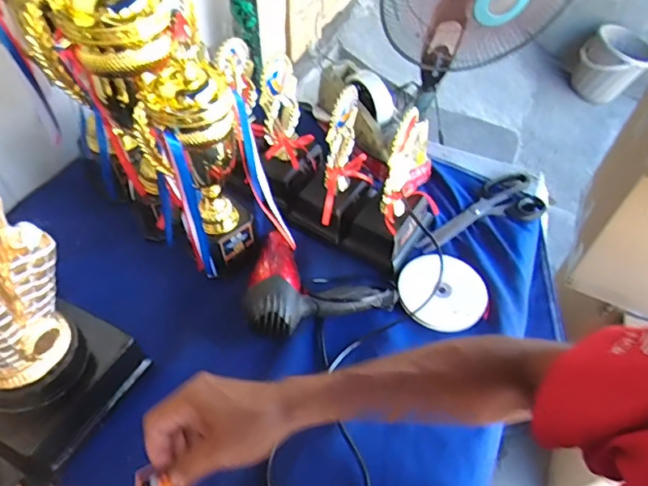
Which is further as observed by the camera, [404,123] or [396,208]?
[396,208]

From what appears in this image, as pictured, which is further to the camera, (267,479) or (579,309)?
(579,309)

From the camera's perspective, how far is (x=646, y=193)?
36.29 inches

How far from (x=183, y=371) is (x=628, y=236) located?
3.026ft

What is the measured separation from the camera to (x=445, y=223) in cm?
68.4

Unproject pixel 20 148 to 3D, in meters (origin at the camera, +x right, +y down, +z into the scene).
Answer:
(-0.409, -0.127, 0.656)

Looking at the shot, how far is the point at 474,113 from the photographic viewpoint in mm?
1901

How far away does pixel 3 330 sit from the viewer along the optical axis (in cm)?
39.4

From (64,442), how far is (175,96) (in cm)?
35.4

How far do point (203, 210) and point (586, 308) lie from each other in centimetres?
98.8

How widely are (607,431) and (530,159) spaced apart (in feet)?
5.719

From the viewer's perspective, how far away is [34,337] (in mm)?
422

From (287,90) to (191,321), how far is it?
1.042 feet

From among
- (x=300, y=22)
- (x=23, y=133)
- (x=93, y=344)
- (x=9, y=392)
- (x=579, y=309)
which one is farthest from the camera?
(x=300, y=22)

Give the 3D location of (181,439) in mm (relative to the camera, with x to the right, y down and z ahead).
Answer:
(-122, 169, 419)

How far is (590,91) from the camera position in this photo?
2.083 m

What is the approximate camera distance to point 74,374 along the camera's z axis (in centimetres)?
47.5

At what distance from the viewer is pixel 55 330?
438 mm

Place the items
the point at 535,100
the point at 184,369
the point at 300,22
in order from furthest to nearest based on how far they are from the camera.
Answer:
1. the point at 535,100
2. the point at 300,22
3. the point at 184,369

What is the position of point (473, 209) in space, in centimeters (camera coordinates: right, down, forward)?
(21.2, -4.8, 69.1)

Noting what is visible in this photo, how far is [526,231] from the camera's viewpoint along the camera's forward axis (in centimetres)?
67.5

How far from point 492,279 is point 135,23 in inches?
19.36

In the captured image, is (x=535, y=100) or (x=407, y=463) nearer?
(x=407, y=463)
